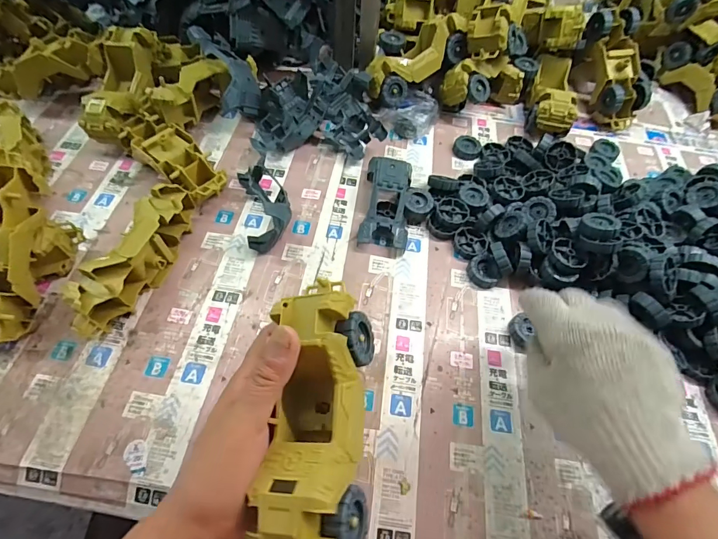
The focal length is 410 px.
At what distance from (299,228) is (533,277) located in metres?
0.273

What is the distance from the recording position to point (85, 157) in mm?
549

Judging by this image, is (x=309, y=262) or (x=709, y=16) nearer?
(x=309, y=262)

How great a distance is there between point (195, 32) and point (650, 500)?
68.2 cm

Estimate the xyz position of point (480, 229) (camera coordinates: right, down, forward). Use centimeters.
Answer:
(14.7, -4.8, 49.2)

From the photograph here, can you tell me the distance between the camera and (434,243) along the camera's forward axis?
49.2 cm

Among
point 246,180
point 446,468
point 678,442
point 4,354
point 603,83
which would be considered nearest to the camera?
point 678,442

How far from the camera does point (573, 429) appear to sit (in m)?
0.280

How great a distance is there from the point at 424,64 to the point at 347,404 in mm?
494

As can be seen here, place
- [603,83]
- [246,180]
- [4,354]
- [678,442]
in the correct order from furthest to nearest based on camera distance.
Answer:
[603,83]
[246,180]
[4,354]
[678,442]

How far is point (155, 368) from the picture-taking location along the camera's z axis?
15.41 inches

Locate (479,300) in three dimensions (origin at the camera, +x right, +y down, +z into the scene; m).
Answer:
(0.136, 0.034, 0.456)

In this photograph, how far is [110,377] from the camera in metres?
0.387

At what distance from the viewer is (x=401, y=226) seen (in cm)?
47.5

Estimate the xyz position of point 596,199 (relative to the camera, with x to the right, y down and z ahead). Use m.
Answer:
(0.283, -0.083, 0.486)

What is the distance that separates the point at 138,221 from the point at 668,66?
0.844 meters

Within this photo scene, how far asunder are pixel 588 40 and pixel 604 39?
0.022m

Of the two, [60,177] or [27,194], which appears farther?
[60,177]

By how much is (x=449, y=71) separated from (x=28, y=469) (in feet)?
2.151

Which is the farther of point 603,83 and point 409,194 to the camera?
point 603,83

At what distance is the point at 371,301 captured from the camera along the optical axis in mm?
441

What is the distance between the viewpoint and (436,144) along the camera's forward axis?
0.589m

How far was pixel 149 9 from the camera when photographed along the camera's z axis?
566mm
